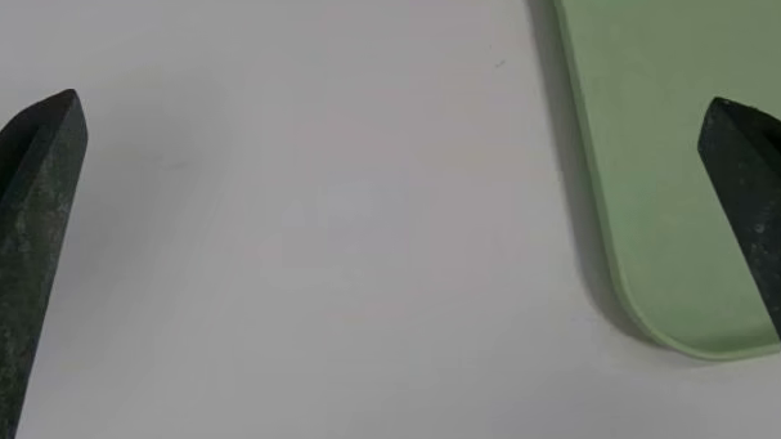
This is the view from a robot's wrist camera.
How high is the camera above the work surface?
0.288 m
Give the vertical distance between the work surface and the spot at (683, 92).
0.000 m
